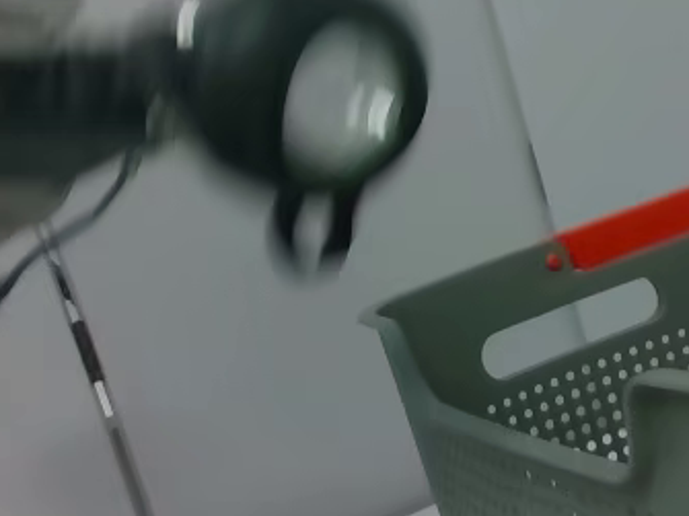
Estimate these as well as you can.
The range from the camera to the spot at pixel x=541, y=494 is 453 millimeters.
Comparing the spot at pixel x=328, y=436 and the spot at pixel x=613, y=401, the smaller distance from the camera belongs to the spot at pixel x=613, y=401.
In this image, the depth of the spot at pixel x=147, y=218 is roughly 850 millimeters.
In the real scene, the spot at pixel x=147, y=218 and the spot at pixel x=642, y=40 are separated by 348 millimeters, point to point.
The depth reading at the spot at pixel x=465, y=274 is 650 millimeters.
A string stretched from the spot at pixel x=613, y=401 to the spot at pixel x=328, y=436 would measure 269 millimeters.
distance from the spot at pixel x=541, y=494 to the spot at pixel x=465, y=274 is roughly 212 millimeters
